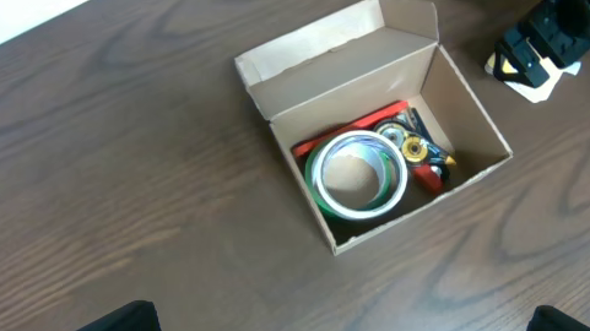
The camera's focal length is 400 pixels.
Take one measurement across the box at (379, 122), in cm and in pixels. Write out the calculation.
Physical size ~ 26.5 cm
Edge pixels: (324, 17), (425, 208)
Size in the image = sqrt((425 - 324)**2 + (208 - 17)**2) = 216 px
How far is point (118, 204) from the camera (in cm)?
46.7
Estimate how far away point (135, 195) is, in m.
0.47
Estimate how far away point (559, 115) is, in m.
0.49
